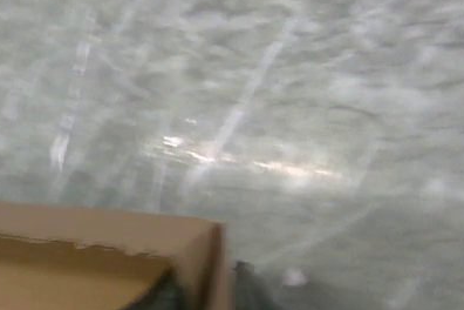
**Question:** How far do I shift left or right to line up with the brown box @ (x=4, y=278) (millimetres)?
**Answer:** 69 mm left

**Question:** Camera distance of the brown box (millimetres)?
**Answer:** 153 mm

